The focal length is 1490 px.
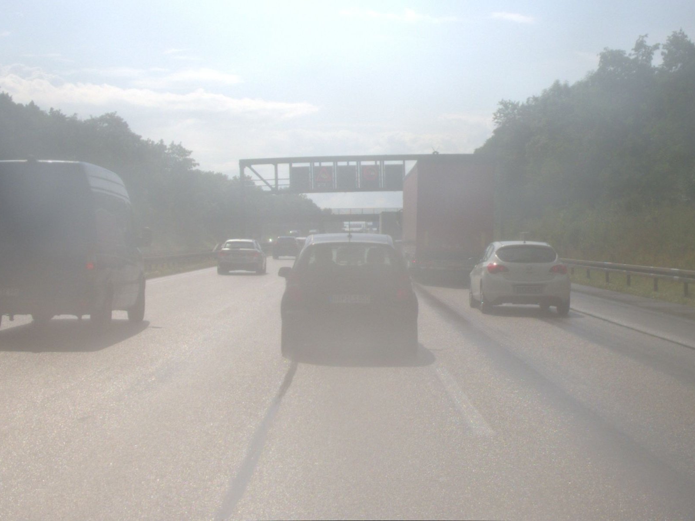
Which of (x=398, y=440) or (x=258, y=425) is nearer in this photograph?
(x=398, y=440)

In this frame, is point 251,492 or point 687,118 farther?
point 687,118

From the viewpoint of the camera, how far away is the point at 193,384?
1551 cm

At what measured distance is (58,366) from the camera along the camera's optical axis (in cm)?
1707

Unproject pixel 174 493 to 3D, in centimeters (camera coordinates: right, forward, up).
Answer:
(-104, 900, -140)

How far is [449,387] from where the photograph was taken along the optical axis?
49.5 feet

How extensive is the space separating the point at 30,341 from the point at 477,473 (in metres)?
12.6

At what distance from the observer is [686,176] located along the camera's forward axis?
6935cm

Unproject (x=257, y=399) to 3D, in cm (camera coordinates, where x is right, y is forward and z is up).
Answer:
(-84, 1395, -129)

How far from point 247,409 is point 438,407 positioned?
5.67 ft

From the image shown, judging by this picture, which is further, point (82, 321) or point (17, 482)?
point (82, 321)

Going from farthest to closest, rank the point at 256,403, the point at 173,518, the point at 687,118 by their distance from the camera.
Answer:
the point at 687,118
the point at 256,403
the point at 173,518

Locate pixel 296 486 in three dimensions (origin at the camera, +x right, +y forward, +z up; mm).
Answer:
(-315, 9085, -1367)

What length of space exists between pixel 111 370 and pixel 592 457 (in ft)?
26.2

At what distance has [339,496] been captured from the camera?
8.82 metres

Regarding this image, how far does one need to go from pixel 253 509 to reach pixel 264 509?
7 cm

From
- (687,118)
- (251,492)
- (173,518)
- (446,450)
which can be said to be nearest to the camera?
(173,518)

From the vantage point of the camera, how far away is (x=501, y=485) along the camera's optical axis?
359 inches

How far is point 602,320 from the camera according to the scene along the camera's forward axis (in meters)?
27.4

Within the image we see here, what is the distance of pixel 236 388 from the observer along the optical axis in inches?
587

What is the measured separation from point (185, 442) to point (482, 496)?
10.7 ft

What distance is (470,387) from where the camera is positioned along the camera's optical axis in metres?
15.0

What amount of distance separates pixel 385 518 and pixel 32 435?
13.4 ft
